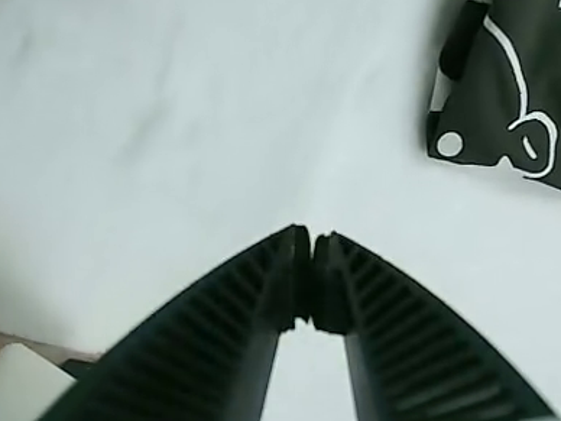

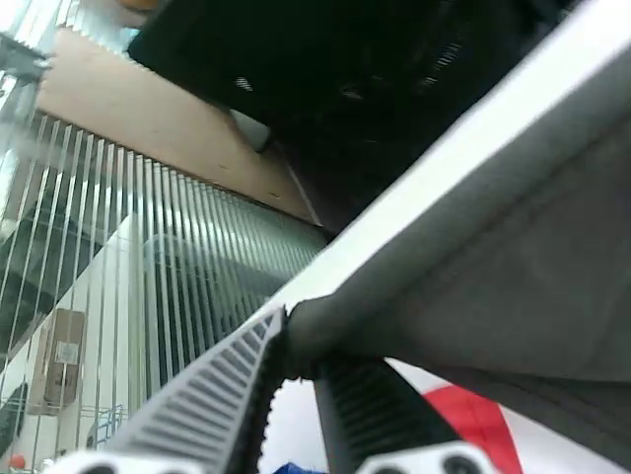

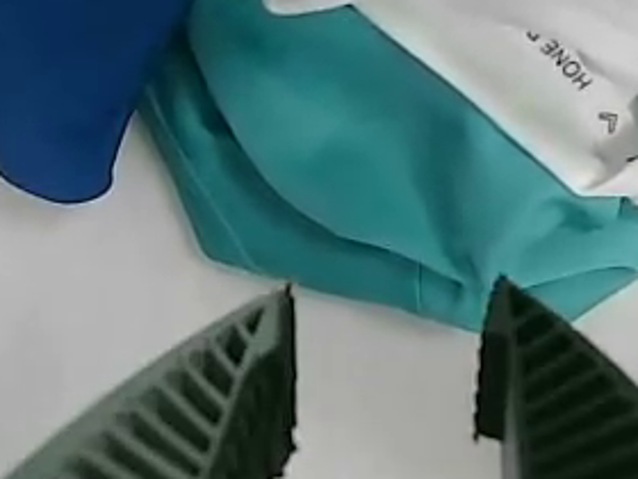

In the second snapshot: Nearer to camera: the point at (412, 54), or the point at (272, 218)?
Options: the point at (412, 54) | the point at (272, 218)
the point at (412, 54)
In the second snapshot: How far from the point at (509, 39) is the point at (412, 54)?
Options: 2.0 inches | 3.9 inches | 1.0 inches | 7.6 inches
7.6 inches
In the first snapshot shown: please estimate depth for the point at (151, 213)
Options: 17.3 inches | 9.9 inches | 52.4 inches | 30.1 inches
9.9 inches
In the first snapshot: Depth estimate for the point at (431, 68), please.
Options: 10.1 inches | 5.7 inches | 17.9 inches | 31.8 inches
10.1 inches
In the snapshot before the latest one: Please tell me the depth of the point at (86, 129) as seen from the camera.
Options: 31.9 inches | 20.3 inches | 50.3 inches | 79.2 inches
31.9 inches
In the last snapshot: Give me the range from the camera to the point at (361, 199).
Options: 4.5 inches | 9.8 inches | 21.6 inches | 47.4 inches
9.8 inches
